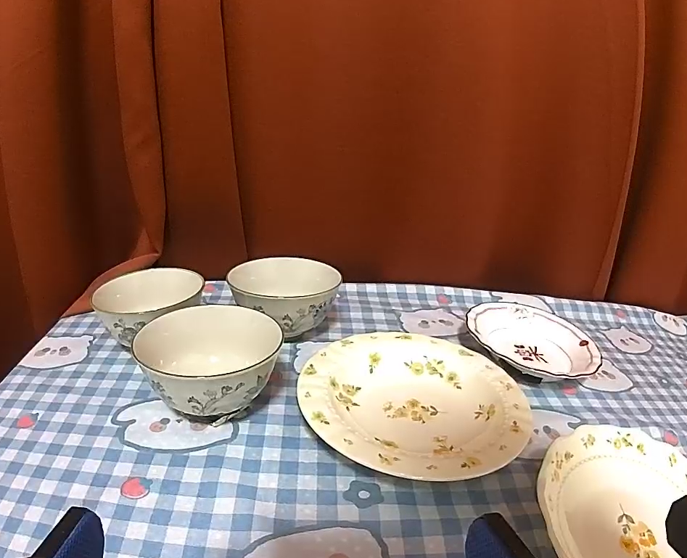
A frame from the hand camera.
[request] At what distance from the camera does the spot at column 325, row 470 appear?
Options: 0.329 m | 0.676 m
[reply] 0.329 m
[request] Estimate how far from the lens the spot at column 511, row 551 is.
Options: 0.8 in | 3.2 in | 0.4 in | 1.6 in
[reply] 3.2 in
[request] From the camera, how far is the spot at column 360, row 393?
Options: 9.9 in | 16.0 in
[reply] 16.0 in
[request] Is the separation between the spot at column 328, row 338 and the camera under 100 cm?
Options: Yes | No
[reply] Yes
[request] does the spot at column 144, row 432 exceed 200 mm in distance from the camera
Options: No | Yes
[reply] Yes
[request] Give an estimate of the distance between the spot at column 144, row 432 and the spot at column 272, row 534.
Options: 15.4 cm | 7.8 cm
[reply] 15.4 cm
